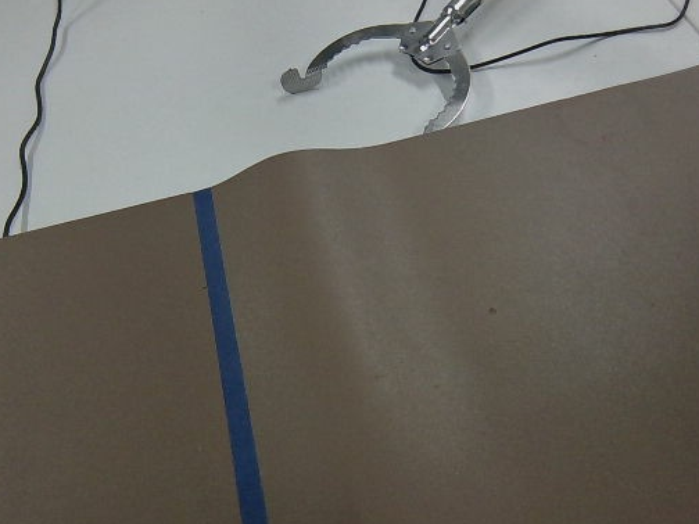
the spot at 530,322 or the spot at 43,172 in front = the spot at 530,322
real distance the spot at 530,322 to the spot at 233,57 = 16 in
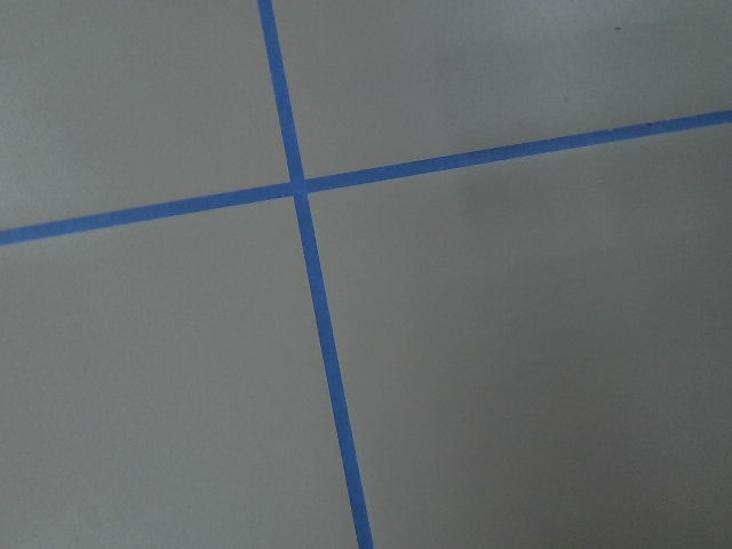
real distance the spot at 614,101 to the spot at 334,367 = 11 in
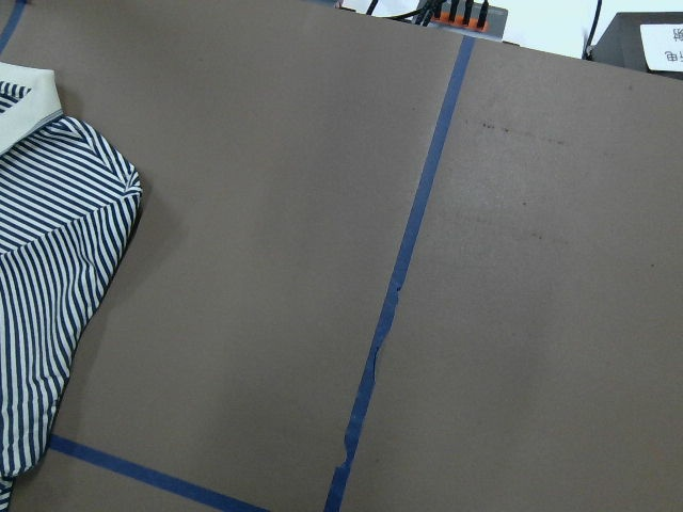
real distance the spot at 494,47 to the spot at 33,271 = 16 in
